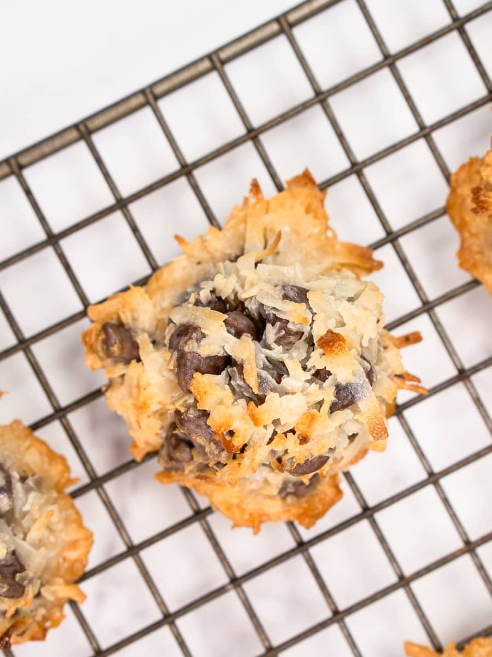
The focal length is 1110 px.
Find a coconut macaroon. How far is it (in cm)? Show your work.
Location: (256, 361)
Opposite edges: (230, 516), (288, 183)
Size in the image = √((288 - 230)² + (516 - 183)²) = 338 px
Actual size ≈ 6.1 cm
Distance from the camera = focal length · actual size / size in the image = 1110 · 6.1 / 338 = 20.0 cm
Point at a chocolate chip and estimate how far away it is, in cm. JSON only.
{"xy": [197, 365], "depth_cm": 19.3}
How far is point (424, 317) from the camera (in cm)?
23.2
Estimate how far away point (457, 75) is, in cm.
23.1
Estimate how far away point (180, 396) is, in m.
0.198
